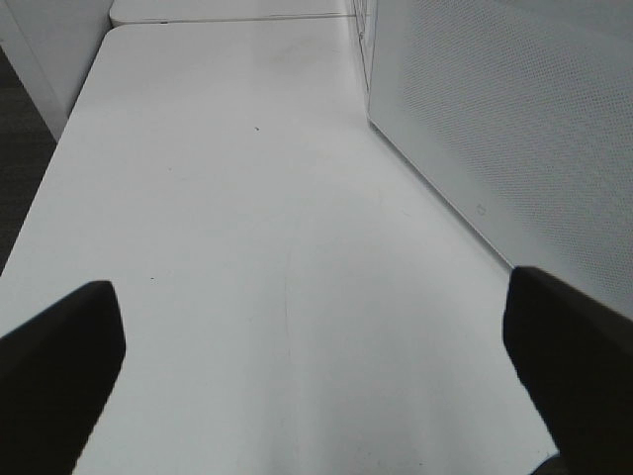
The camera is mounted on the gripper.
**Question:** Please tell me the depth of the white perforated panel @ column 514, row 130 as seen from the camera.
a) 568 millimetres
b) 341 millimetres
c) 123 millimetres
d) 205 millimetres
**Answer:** b) 341 millimetres

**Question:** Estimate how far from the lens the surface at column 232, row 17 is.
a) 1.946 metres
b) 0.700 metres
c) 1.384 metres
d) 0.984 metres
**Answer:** b) 0.700 metres

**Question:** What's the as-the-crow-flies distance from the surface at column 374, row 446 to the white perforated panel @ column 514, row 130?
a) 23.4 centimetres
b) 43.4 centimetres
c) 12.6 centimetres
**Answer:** a) 23.4 centimetres

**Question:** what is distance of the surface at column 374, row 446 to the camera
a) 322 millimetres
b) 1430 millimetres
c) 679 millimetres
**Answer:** a) 322 millimetres

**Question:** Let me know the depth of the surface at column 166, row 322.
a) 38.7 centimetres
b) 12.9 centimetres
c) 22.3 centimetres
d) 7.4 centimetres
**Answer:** a) 38.7 centimetres

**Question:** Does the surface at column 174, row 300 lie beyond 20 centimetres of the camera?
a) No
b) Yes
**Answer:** b) Yes

